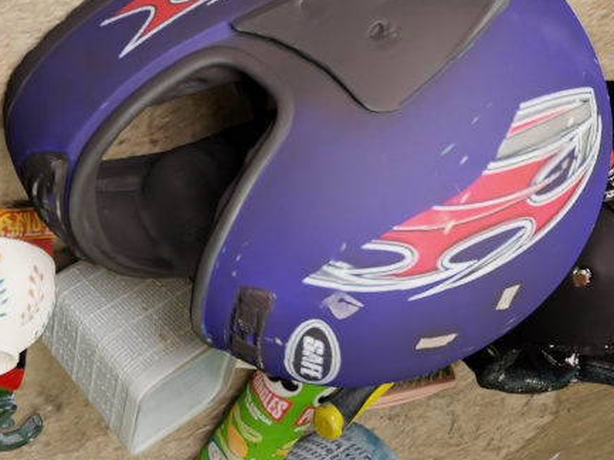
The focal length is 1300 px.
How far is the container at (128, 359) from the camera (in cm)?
87.7
